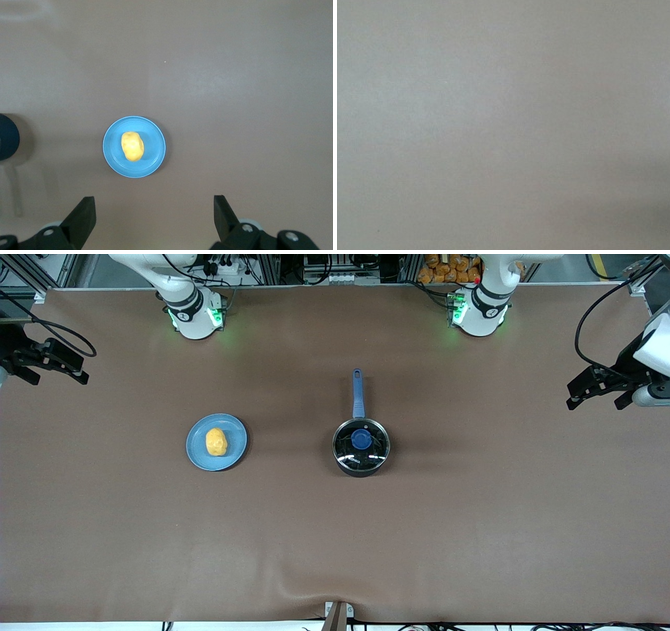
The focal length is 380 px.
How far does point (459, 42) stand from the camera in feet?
2.00

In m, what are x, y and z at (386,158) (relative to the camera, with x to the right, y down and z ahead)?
(-0.182, 0.053, 0.623)

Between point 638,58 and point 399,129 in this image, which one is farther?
point 399,129

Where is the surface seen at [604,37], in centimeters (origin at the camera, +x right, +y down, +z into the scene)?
(15.7, -13.5, 58.7)

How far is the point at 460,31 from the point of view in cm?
61.0

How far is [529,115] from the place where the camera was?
59.9cm

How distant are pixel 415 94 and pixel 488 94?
11.5 cm

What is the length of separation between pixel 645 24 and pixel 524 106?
0.750 ft

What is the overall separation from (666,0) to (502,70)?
278mm

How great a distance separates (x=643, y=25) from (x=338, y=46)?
47.8 centimetres

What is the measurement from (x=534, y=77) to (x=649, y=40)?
190 millimetres

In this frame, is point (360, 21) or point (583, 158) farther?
point (360, 21)

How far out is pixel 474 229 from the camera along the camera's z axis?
0.61m

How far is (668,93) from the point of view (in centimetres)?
57.6

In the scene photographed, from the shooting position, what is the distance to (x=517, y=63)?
0.60 metres

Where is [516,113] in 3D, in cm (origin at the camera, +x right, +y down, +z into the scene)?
(2.1, -1.8, 60.1)

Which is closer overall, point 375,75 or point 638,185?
point 638,185

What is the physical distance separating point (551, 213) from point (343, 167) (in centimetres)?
33.6

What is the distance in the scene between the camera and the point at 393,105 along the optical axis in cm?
62.2

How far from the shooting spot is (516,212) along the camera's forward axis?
600 millimetres

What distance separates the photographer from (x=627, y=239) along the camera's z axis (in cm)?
58.1
